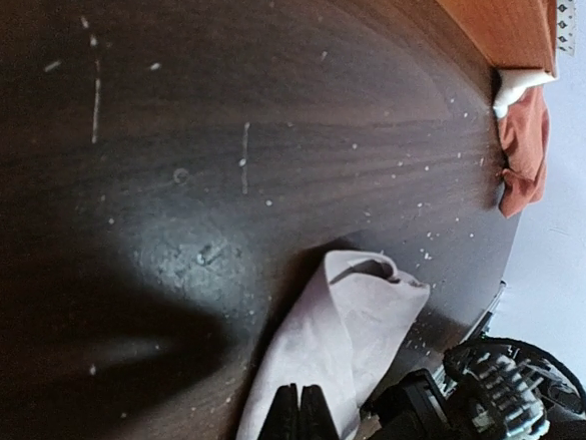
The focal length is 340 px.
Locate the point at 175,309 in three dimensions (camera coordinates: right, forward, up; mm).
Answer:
(-30, 81, -23)

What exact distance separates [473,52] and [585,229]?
0.59 meters

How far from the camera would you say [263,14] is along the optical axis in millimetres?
73

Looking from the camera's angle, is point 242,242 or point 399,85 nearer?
point 242,242

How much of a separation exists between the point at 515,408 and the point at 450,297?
0.19 meters

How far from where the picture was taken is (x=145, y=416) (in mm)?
81

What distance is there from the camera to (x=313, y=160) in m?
0.10

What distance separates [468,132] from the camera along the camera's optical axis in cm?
19.4

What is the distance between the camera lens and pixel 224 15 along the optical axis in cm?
6.6

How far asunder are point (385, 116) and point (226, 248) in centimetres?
7.8

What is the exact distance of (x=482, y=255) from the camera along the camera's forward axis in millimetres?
335

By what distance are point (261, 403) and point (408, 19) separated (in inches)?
6.25

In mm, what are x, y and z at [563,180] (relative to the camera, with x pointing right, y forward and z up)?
(537, 519, 81)

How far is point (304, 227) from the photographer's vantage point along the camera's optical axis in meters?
0.11

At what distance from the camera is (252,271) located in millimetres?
96

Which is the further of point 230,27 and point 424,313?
point 424,313

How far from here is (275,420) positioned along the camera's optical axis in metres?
0.07

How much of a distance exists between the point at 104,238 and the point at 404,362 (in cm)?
23.8

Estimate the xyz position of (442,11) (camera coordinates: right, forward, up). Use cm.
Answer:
(7.3, 13.3, 10.3)

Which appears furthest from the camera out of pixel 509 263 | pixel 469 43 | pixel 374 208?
pixel 509 263

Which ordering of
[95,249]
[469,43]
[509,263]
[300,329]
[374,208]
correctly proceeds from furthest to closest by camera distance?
[509,263], [469,43], [374,208], [300,329], [95,249]

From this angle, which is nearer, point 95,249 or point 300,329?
point 95,249
